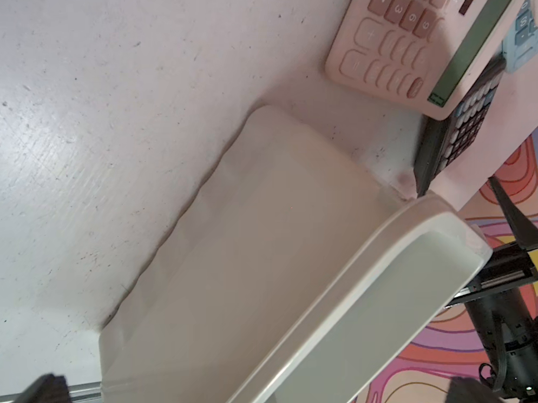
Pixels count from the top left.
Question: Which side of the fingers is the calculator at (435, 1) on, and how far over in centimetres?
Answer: I'd say 11.6 centimeters to the right.

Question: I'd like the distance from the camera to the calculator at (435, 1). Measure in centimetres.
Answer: I'd estimate 26.5 centimeters.

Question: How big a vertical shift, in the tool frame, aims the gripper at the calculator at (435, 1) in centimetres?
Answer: Offset is 8.5 centimeters up.

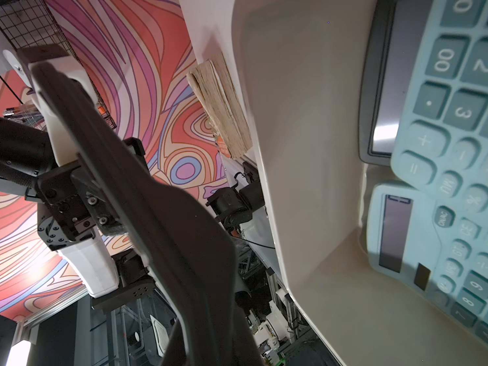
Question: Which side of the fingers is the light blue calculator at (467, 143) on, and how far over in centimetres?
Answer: I'd say 14.0 centimeters to the right.

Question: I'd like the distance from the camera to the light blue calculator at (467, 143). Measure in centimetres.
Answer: I'd estimate 12.3 centimeters.

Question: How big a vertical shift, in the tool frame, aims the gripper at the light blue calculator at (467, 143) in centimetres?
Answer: Offset is 5.7 centimeters up.

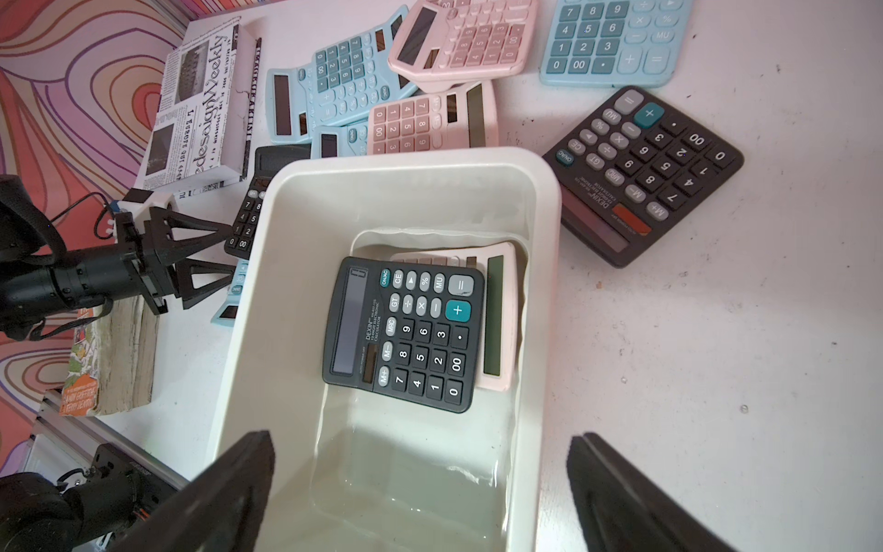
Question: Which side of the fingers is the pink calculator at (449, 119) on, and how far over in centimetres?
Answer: I'd say 2.1 centimeters to the right.

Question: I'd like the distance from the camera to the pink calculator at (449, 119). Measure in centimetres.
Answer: I'd estimate 33.9 centimeters.

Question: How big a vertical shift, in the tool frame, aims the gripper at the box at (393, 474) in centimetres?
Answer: Offset is 21.9 centimeters down.

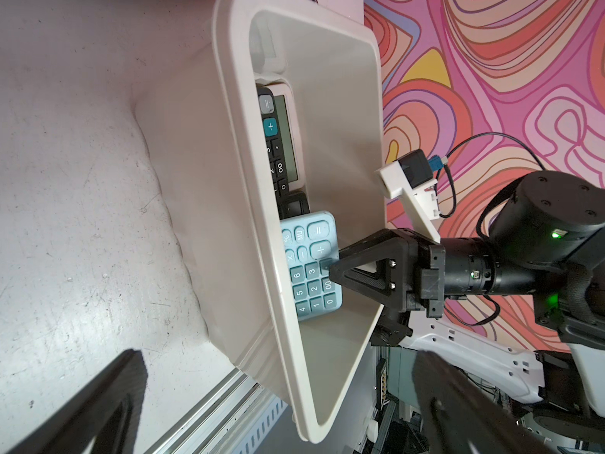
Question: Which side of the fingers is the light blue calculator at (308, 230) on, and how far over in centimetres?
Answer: I'd say 1.5 centimeters to the right.

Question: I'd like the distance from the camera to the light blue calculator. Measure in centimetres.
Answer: I'd estimate 24.4 centimeters.

